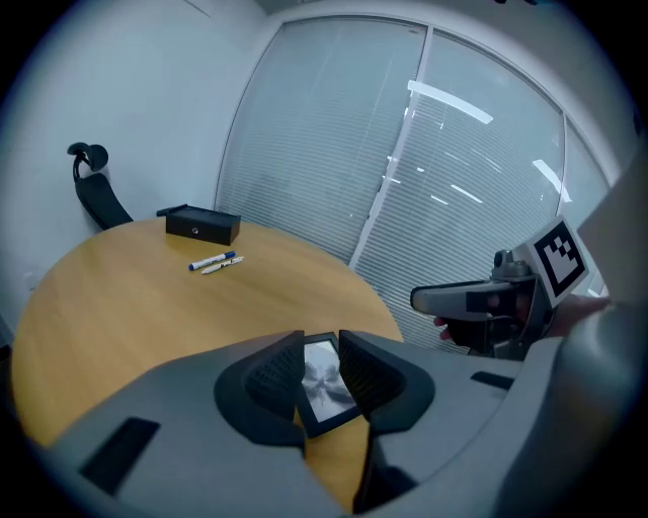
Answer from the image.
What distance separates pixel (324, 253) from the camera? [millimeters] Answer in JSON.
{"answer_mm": 740}

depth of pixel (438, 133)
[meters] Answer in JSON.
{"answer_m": 0.500}

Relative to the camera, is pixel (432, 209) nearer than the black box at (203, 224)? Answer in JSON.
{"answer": false}

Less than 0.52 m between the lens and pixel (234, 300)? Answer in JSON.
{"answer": true}

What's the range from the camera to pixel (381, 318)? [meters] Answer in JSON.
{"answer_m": 0.408}

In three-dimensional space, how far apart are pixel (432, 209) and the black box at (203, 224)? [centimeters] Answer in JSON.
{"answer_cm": 93.7}

